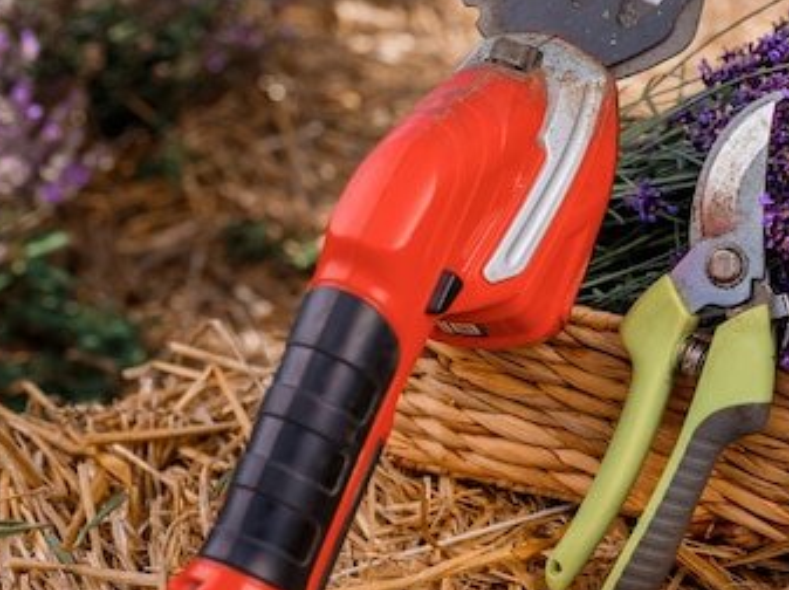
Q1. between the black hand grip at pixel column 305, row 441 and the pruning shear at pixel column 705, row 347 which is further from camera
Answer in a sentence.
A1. The pruning shear is farther.

